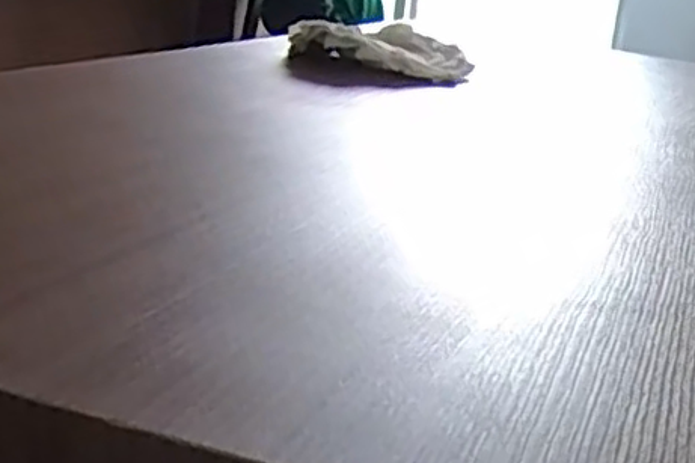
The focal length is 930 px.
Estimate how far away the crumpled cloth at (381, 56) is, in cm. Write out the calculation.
Edges: (289, 29), (472, 63)
Actual size: about 18.2 cm
Apparent size = sqrt((472 - 289)^2 + (63 - 29)^2) = 186 px
Distance = focal length * actual size / apparent size = 930 * 18.2 / 186 = 91.0 cm
